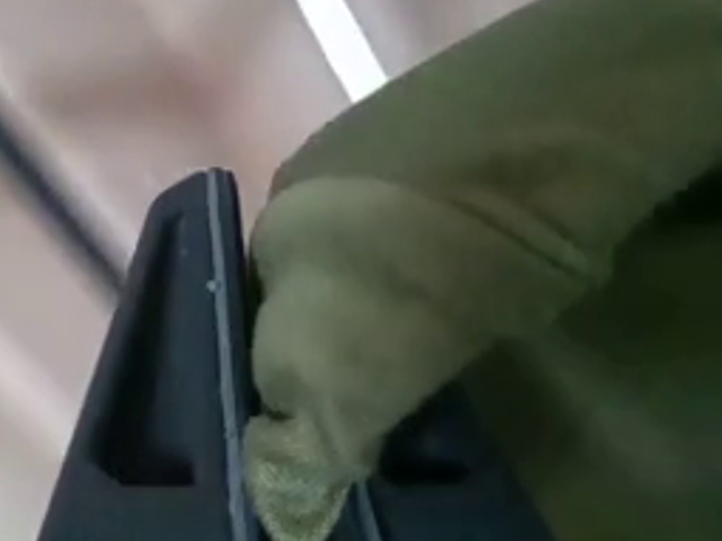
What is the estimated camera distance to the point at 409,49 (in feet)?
2.046

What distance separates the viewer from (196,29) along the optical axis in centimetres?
57.8

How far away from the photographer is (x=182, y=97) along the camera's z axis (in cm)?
60.9

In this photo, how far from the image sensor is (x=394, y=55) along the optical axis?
62.5 cm

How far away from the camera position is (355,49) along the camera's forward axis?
617 mm

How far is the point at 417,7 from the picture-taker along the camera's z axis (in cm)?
60.6

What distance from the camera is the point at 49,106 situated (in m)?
0.592

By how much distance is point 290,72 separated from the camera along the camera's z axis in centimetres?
61.2

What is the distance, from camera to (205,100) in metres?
0.614
